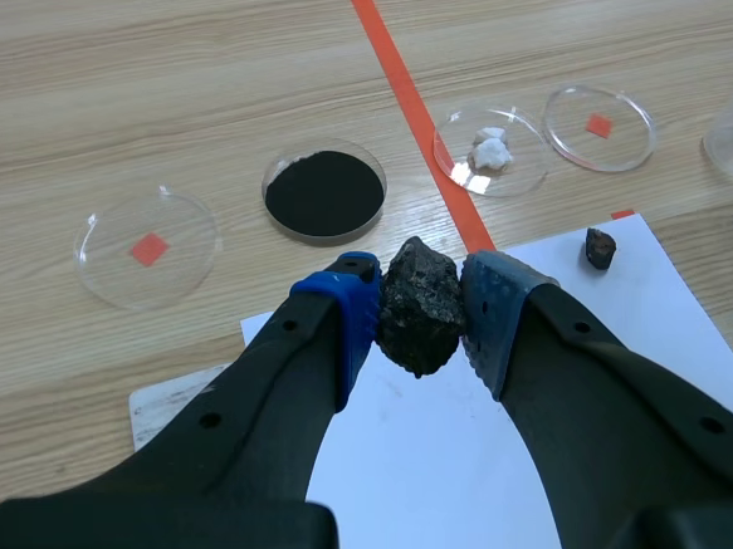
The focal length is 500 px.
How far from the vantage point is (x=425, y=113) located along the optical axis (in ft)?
1.31

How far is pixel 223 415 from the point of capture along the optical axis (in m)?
0.08

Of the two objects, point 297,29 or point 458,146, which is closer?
point 458,146

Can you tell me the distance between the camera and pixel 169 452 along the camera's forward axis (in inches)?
2.79

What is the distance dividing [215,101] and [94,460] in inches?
10.75

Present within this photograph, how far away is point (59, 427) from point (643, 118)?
1.560ft

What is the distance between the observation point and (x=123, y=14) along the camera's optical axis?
44.1cm

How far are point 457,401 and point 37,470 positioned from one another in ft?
0.76

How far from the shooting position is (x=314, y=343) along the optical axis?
0.10 metres

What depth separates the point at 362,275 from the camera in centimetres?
12.9

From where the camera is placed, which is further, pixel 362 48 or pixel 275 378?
pixel 362 48

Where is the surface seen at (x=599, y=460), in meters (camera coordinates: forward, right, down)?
(0.087, 0.042, 0.034)

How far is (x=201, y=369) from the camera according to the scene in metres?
0.29

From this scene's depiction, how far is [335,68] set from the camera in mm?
419

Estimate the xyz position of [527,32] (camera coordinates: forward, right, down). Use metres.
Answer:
(0.452, 0.148, -0.224)

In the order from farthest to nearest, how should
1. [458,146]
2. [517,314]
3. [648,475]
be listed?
[458,146]
[517,314]
[648,475]

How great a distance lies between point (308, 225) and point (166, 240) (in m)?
0.10

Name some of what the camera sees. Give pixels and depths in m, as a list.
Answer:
- mineral (418, 307): 0.136 m
